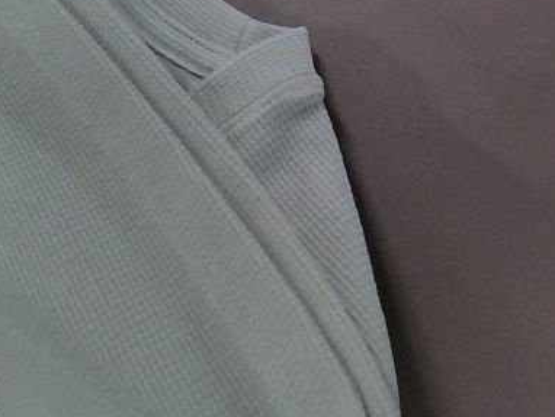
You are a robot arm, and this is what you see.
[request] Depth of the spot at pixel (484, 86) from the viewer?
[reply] 21.0 centimeters
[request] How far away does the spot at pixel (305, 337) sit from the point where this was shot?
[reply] 19.3 centimeters
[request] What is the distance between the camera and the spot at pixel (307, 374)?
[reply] 19.2 centimeters
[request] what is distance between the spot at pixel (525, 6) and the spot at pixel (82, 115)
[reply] 14.5 centimeters
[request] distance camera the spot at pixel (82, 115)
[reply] 22.0 centimeters
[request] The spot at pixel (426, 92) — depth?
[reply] 21.4 centimeters
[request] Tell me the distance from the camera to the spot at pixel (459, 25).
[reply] 21.0 centimeters
